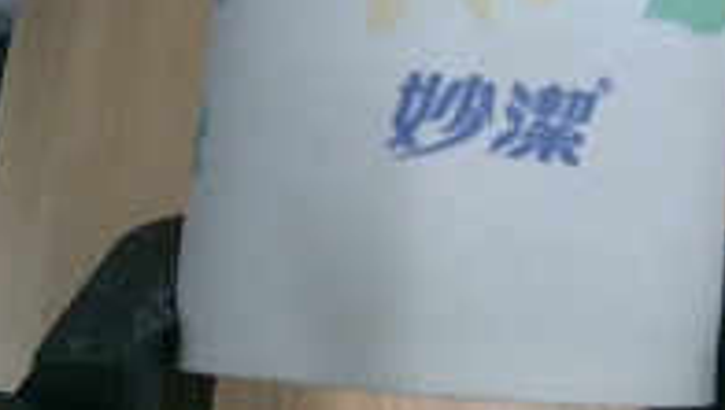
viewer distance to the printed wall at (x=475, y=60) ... 65 mm
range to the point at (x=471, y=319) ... 65 mm
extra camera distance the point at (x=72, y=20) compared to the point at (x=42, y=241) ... 53 mm
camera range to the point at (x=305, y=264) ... 68 mm
